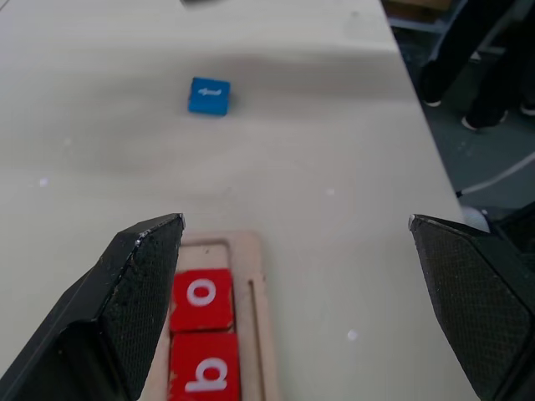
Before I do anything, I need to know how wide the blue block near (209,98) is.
I'd estimate 2.8 centimetres.
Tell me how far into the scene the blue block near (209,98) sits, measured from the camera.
Depth: 24.6 centimetres.
